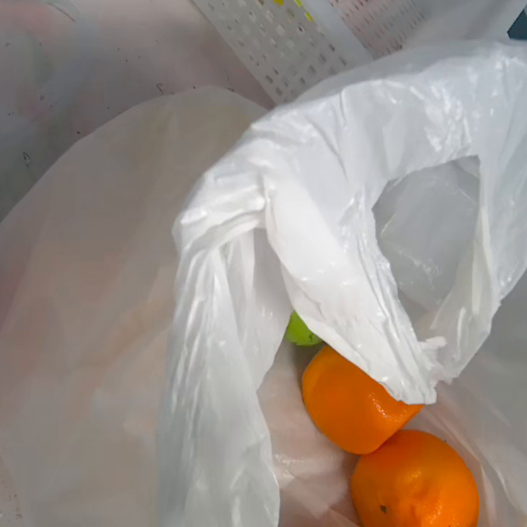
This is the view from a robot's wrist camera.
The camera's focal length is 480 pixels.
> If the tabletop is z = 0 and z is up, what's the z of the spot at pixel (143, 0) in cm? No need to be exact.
0 centimetres
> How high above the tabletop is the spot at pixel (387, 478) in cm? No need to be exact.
5 centimetres
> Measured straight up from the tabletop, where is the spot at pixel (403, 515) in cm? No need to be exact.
5 centimetres
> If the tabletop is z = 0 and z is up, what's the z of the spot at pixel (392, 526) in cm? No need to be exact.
5 centimetres
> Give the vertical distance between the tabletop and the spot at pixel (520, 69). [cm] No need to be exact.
21 centimetres
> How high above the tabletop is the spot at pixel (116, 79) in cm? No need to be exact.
0 centimetres
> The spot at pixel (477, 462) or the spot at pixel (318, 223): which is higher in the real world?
the spot at pixel (318, 223)
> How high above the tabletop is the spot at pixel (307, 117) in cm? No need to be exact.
19 centimetres
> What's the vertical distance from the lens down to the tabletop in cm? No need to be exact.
28 centimetres
